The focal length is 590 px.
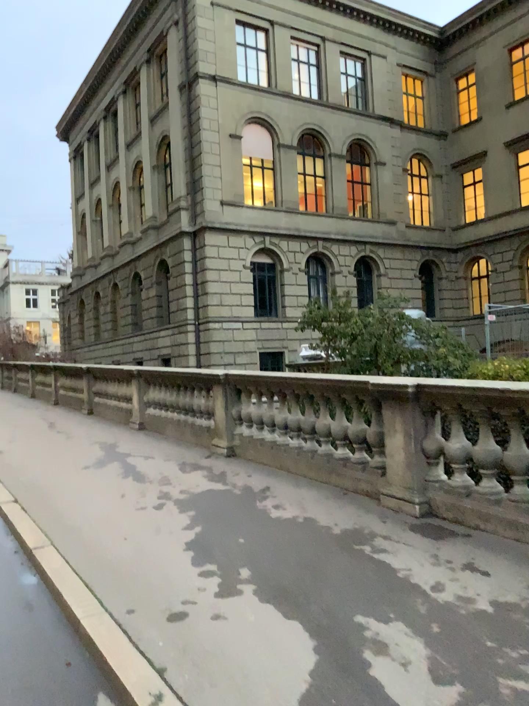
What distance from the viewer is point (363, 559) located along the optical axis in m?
3.73

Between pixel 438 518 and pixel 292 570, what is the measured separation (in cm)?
139

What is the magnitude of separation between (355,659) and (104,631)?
4.17 ft

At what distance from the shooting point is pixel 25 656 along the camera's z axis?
2.92m

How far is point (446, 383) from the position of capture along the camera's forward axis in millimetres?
4406

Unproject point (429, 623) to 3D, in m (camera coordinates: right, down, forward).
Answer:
(0.82, 1.37, 2.90)

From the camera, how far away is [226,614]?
310 cm

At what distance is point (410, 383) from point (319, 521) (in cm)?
129

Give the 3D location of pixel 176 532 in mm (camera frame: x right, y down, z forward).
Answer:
(-654, 1405, 4418)

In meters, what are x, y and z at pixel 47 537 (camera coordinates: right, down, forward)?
(-1.67, 1.48, 4.52)

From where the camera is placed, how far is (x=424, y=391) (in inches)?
181

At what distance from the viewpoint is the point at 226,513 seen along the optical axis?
4.82m

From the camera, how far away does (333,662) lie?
2.62 meters

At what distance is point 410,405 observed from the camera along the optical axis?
15.5 ft

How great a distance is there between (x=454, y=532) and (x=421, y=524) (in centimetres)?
27

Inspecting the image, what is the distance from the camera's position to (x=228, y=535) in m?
4.30
